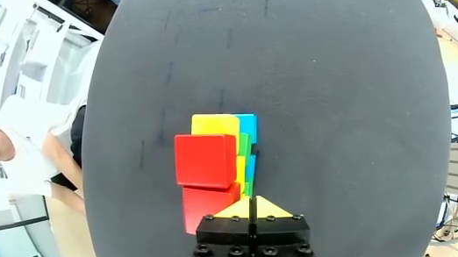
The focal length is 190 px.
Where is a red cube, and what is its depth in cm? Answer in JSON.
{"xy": [205, 157], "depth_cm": 10.2}
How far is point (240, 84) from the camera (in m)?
0.222
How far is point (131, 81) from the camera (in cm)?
24.3
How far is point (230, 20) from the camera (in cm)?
23.2
